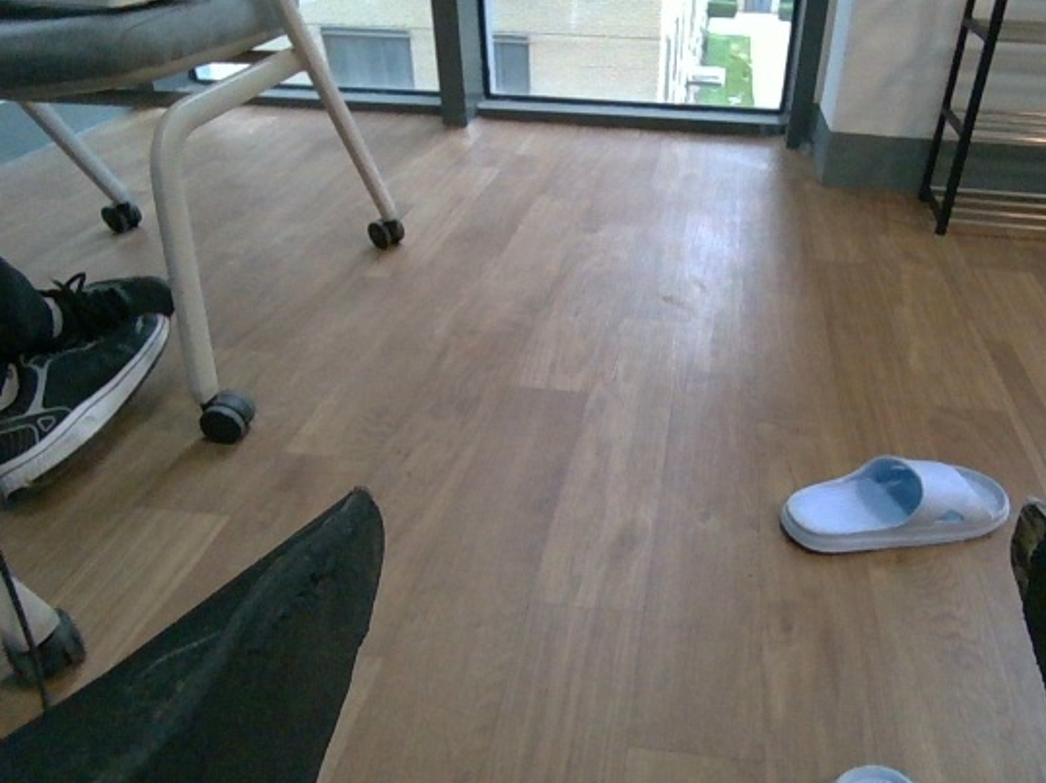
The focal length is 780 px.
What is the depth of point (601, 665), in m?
0.667
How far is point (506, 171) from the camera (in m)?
1.760
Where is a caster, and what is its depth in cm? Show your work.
Location: (226, 416)
Endpoints: (227, 391), (227, 443)
Size in the image = 443 - 391 = 52 px
True size: about 6.3 cm
Distance from the camera = focal length * true size / size in the image = 780 * 6.3 / 52 = 94.5 cm
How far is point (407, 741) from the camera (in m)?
0.606
